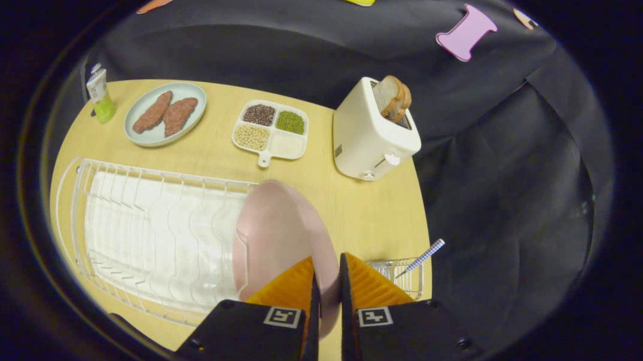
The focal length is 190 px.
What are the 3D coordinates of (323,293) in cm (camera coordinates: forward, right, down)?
(9.3, 0.0, 7.5)

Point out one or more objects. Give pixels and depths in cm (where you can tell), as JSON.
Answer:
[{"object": "white wire dish rack", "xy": [152, 231]}, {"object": "small wire basket", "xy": [404, 272]}, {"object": "pink plate", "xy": [277, 233]}, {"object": "green tube", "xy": [100, 95]}, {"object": "pale plate", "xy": [139, 136]}, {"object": "white toaster", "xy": [370, 134], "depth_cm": 33.4}]

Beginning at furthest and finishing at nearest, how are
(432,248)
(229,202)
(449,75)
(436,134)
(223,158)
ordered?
(436,134) → (449,75) → (223,158) → (229,202) → (432,248)

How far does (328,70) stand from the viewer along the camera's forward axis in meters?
0.483

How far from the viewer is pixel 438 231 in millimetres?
785

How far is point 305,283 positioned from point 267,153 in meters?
0.335

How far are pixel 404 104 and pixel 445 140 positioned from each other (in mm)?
657

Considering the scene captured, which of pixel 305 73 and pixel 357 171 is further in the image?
pixel 305 73

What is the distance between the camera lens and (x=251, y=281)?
0.223 meters

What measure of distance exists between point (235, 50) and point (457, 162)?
39.84 inches

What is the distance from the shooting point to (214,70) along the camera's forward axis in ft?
1.360

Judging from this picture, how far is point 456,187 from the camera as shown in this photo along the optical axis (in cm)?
73.6

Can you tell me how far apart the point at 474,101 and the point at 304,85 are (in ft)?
2.230

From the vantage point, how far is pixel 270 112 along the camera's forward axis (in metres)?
0.445

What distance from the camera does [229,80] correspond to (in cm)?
47.0

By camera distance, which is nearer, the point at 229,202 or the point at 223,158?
the point at 229,202

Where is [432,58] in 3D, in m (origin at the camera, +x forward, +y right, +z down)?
(0.403, 0.341, -0.446)

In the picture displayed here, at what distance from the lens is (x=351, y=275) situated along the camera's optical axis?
107 mm
